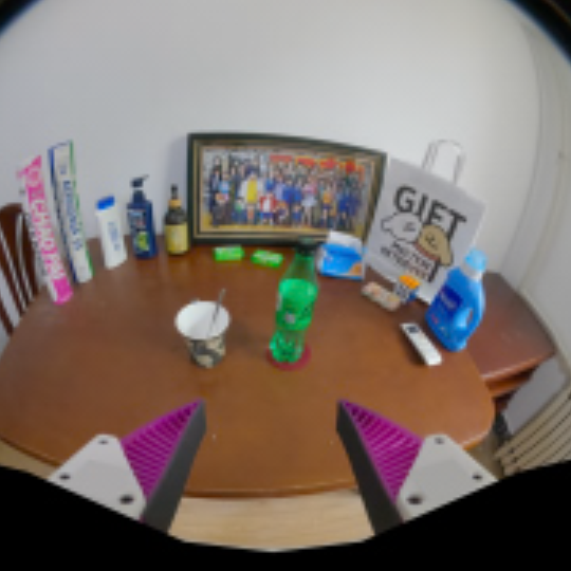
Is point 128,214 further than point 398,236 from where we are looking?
No

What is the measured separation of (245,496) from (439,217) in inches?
29.57

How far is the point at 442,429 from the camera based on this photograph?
16.53 inches

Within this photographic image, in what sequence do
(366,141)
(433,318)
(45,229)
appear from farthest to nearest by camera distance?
(366,141), (433,318), (45,229)

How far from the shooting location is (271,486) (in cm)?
32.5

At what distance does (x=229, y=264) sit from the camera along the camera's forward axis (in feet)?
2.554

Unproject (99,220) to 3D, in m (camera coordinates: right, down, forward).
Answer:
(-0.493, -0.183, 0.608)

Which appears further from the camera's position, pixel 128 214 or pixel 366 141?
pixel 366 141

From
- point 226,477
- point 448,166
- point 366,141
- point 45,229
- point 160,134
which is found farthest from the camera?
point 448,166

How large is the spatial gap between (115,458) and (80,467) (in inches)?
0.65

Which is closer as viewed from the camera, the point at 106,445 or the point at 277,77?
the point at 106,445

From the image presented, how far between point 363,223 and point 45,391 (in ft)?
3.307

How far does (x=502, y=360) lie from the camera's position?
27.03 inches

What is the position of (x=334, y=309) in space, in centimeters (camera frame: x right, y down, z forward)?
(12.2, 5.8, 67.8)

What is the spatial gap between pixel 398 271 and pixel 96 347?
818 mm

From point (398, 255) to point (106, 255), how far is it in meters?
0.850

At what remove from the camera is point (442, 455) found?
0.261 feet

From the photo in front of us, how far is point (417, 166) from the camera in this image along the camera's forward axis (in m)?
0.637

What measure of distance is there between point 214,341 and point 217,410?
119mm

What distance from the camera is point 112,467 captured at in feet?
0.223

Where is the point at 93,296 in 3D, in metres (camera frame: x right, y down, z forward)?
(-0.494, 0.022, 0.593)

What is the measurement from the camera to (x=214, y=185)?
77.8 centimetres

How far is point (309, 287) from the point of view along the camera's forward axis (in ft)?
1.379
